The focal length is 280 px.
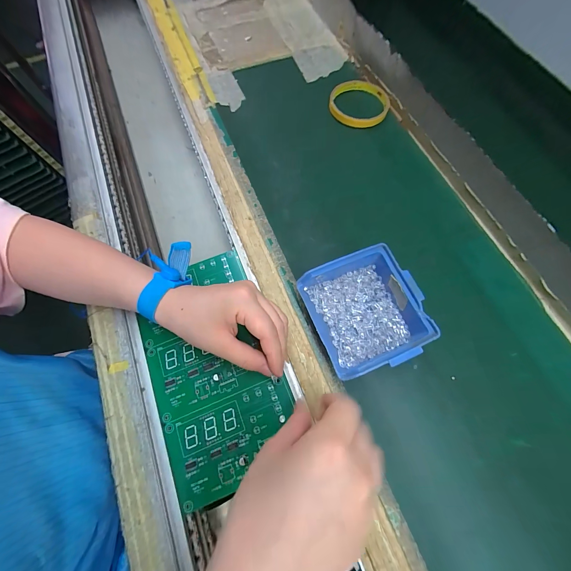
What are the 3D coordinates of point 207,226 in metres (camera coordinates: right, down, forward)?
(-0.147, -0.110, 0.516)

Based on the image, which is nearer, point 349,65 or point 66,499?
point 66,499

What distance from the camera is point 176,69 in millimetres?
452

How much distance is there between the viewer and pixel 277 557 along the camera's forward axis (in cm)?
13.6

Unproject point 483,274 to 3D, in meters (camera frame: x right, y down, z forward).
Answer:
(0.220, -0.012, 0.307)

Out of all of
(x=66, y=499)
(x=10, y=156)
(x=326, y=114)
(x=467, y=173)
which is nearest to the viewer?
(x=66, y=499)

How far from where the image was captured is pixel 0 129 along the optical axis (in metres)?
0.573

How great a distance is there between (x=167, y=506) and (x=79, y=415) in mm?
116

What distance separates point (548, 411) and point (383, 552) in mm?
194

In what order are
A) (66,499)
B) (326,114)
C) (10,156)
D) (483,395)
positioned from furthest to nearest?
1. (10,156)
2. (326,114)
3. (483,395)
4. (66,499)

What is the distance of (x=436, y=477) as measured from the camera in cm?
24.5

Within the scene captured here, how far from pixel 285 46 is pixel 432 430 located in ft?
1.919

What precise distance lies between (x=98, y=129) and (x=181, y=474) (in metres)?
0.491

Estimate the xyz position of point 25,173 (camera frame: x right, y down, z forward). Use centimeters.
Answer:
(-61.2, -26.3, 64.8)

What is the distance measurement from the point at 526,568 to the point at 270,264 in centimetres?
33.4

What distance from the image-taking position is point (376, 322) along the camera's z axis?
0.277m

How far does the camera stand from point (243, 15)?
0.503m

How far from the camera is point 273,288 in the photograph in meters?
0.303

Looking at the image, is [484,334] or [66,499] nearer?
[66,499]

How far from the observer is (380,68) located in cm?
38.7

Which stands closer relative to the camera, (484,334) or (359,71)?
(484,334)

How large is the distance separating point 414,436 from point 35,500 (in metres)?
0.308

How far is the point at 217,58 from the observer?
0.461 m
